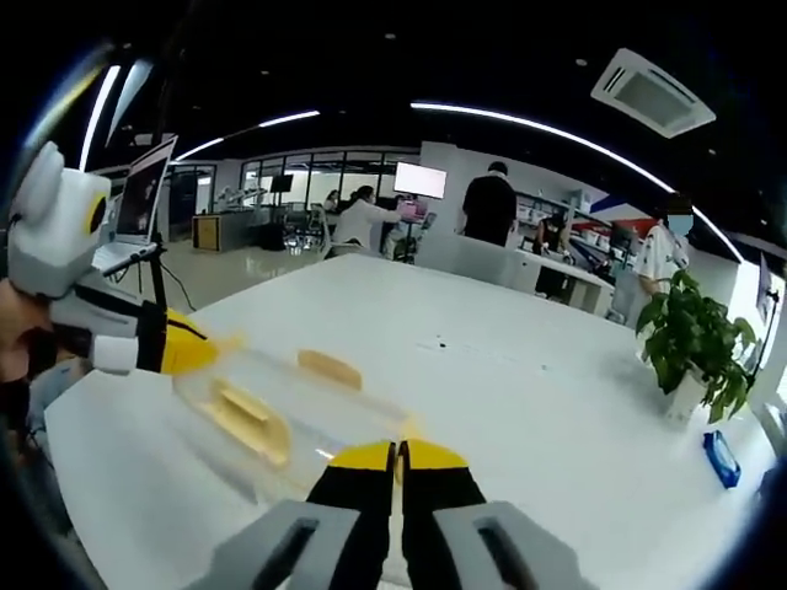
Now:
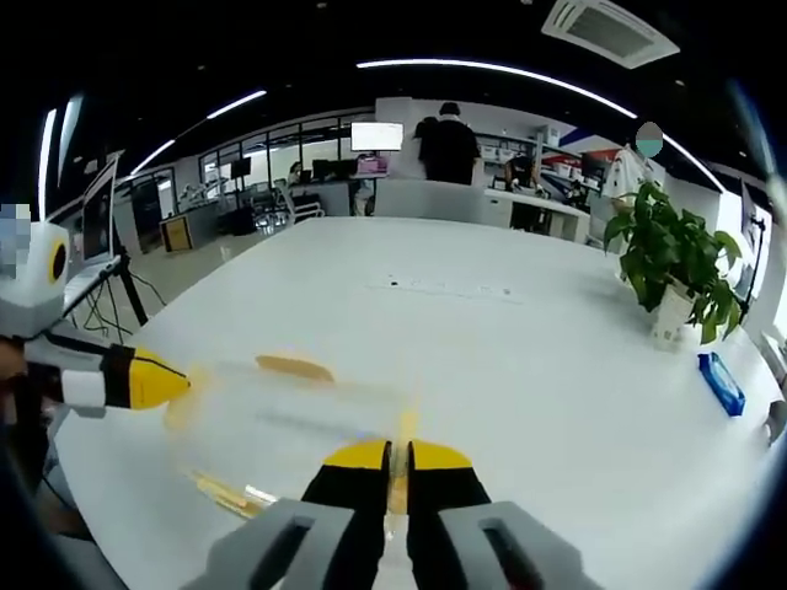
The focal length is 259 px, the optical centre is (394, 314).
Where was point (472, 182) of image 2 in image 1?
[507, 243]
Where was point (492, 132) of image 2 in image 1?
[528, 191]
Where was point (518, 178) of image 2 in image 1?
[548, 242]
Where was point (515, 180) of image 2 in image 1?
[546, 243]
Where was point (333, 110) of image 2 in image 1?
[379, 144]
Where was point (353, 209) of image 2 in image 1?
[383, 248]
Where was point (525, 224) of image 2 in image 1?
[548, 288]
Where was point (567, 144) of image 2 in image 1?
[598, 211]
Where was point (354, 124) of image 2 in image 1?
[401, 164]
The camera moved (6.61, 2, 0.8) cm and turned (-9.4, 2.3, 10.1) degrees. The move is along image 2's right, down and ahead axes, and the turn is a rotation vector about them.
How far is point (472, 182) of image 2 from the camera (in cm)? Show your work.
Match in image 1: (507, 243)
Lens distortion: too large to triangulate
Estimated depth: about 195.4 cm
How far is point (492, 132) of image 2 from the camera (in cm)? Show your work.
Match in image 1: (528, 191)
Lens distortion: too large to triangulate
Estimated depth: about 317.3 cm
